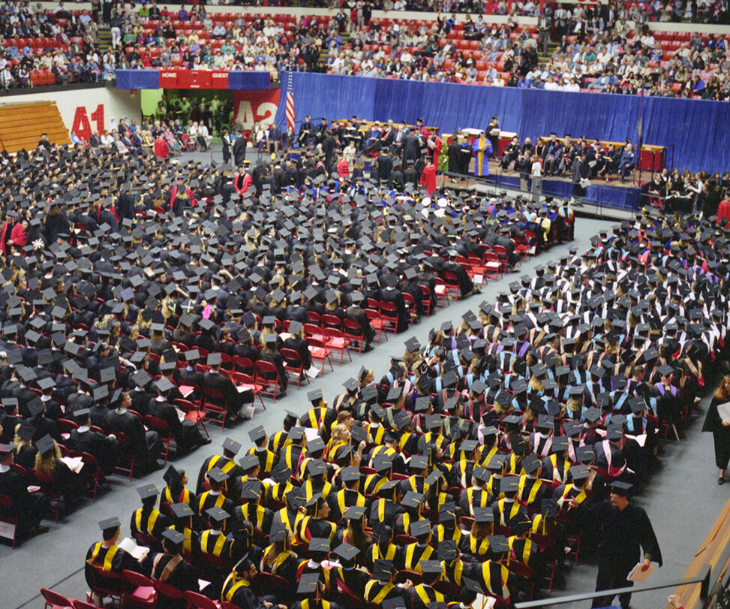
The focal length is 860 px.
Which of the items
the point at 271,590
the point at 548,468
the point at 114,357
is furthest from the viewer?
the point at 114,357

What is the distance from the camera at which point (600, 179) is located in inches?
929

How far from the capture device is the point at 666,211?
20.8 metres

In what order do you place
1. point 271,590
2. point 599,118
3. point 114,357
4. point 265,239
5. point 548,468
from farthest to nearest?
point 599,118 → point 265,239 → point 114,357 → point 548,468 → point 271,590

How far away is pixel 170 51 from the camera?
3020cm

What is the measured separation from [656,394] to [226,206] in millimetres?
11369

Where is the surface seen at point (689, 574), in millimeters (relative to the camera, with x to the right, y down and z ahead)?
(2751, 2287, 7310)

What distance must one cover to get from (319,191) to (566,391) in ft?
38.7

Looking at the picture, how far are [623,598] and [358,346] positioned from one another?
22.8ft

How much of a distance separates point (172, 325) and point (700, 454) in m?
7.02

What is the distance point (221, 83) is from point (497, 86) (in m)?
9.44

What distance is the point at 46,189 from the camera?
58.8 ft

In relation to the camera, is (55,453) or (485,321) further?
(485,321)

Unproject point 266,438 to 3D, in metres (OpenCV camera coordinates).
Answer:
(-0.95, 1.30, 8.30)

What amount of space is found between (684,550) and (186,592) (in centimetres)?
460

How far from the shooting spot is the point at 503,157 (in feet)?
83.5

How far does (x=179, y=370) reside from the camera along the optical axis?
1065cm

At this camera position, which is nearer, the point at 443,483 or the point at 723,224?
the point at 443,483

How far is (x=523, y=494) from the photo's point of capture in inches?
300

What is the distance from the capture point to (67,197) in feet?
57.5

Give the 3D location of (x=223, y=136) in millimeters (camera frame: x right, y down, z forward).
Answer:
(-4198, -5000, 25501)

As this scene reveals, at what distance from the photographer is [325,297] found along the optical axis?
13.1 metres

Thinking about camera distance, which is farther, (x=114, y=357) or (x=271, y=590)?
(x=114, y=357)
